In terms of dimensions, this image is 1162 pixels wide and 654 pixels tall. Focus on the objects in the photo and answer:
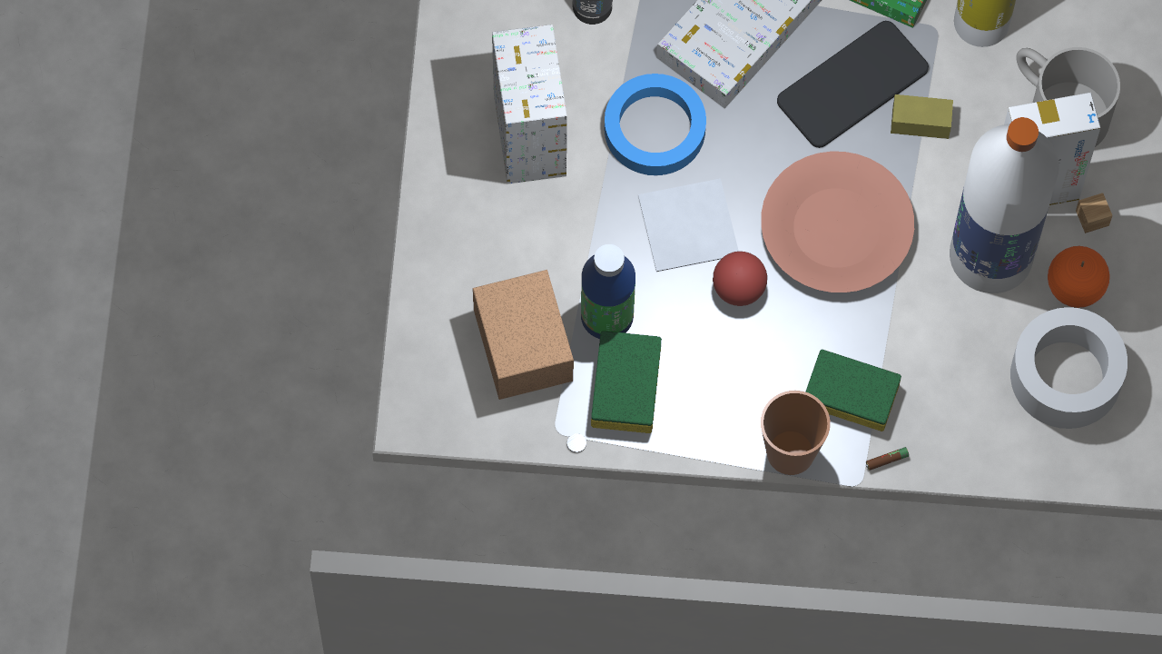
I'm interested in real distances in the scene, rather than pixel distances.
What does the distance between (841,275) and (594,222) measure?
265mm

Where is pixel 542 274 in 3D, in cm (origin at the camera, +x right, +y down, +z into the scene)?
(-4.0, -5.4, 422.3)

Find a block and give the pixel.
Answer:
[1094, 213]

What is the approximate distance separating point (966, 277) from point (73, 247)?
139.5 centimetres

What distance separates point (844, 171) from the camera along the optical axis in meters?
4.322

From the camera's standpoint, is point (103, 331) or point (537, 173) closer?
point (537, 173)

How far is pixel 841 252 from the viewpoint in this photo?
14.099ft

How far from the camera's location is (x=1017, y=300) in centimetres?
428.4

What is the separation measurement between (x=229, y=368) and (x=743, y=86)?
3.395ft

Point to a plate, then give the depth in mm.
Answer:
[837,222], 4310 mm

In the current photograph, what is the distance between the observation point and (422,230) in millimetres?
4308

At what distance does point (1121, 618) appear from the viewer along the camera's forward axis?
366.3 cm

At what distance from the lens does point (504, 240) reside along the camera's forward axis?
4305mm

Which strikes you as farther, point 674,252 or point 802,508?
point 802,508

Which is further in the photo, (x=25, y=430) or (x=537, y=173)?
(x=25, y=430)

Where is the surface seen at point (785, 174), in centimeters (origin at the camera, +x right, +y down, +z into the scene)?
(21.5, -15.9, 431.2)

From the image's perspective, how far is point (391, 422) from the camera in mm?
4228

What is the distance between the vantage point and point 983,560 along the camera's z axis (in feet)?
16.586

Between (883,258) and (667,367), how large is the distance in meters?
0.255
